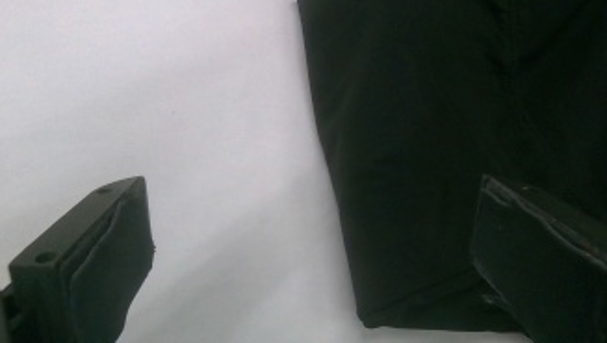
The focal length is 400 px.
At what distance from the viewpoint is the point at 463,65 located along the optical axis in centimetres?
18.4

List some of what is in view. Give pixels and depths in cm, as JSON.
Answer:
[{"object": "cloth", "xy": [474, 117], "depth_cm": 17.9}]

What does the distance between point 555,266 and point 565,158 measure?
130 mm

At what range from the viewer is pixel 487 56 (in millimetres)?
187

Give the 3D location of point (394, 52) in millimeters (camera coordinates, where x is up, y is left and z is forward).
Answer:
(53, -40, 183)

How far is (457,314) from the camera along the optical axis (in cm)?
13.7

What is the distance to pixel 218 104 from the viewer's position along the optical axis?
7.06 inches

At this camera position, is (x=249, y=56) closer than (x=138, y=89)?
No

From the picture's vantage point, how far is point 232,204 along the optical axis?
156mm

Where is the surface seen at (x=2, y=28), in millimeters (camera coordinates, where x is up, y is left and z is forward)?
(65, 138, 173)

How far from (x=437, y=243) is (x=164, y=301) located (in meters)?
0.10

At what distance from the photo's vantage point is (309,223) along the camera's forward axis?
0.16 m

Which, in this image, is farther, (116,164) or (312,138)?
(312,138)

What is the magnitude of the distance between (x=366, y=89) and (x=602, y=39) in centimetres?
11.2

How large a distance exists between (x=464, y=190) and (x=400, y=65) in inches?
2.38

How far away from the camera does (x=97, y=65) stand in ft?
0.57

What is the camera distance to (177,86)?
0.587 ft

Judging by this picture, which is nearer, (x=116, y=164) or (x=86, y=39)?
(x=116, y=164)
